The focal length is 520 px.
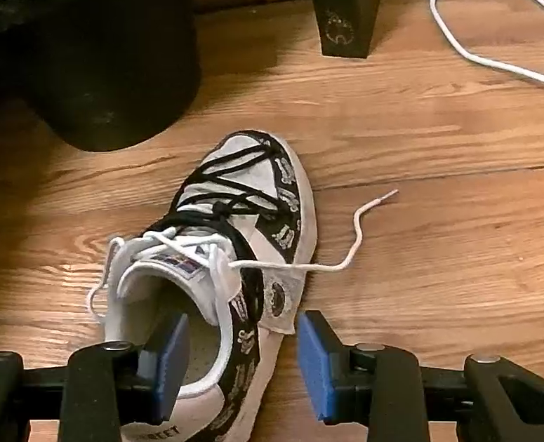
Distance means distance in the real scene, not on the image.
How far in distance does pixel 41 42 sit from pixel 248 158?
20.0 cm

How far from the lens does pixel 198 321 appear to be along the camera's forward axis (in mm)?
317

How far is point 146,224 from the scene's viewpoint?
0.471 m

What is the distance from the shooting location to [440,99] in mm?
496

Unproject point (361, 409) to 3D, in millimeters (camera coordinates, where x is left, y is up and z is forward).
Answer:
(-17, -36, 94)

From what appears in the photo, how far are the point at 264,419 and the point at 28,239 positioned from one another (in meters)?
0.302

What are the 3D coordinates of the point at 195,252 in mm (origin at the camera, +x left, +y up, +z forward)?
(47, -19, 317)

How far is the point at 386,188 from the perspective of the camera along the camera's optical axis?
44.8 centimetres

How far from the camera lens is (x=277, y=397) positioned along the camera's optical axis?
1.175ft

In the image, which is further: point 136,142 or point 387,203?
point 136,142

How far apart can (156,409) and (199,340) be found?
8.91 inches

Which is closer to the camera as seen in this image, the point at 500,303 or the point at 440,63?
the point at 500,303

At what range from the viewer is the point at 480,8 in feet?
1.871

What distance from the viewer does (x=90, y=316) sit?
424 mm

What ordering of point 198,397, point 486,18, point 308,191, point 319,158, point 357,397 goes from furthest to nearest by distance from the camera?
point 486,18
point 319,158
point 308,191
point 198,397
point 357,397

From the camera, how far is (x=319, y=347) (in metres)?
0.111

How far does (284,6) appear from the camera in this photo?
631 millimetres

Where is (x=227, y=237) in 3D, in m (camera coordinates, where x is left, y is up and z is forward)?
(0.028, -0.011, 0.329)

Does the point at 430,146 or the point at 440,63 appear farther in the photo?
the point at 440,63

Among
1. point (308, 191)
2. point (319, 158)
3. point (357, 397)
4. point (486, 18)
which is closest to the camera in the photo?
point (357, 397)

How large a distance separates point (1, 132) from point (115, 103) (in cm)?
22.9

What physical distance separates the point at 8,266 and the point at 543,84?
0.583m

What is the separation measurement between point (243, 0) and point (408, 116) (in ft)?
0.971
